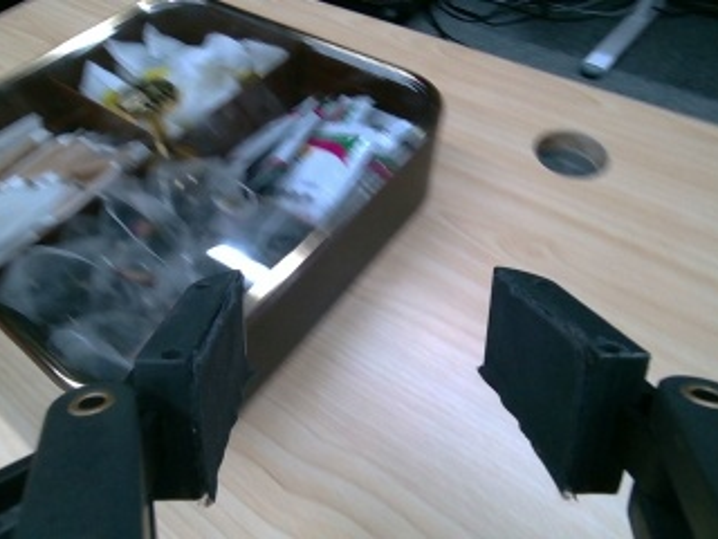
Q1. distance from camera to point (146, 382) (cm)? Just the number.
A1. 6.6

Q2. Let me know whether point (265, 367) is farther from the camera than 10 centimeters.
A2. yes

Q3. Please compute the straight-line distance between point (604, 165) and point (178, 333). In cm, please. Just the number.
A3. 34.5

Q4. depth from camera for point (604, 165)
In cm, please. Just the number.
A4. 34.5

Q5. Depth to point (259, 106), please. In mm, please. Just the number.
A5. 330

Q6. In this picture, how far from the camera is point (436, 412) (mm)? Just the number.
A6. 241

